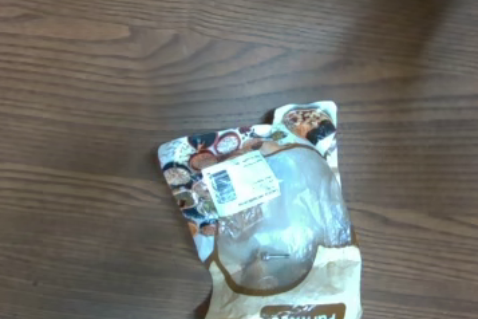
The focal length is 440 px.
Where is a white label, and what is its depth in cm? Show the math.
Position in the image: (243, 182)
Edge pixels: (212, 193), (271, 171)
Size in pixels = √((271 − 212)² + (193 − 171)²) = 63 px
True size ≈ 4.7 cm
Depth = focal length × true size ÷ size in pixels = 440 × 4.7 ÷ 63 = 32.8 cm
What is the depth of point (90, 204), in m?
0.362
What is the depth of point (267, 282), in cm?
34.2
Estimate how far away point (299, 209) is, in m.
0.336
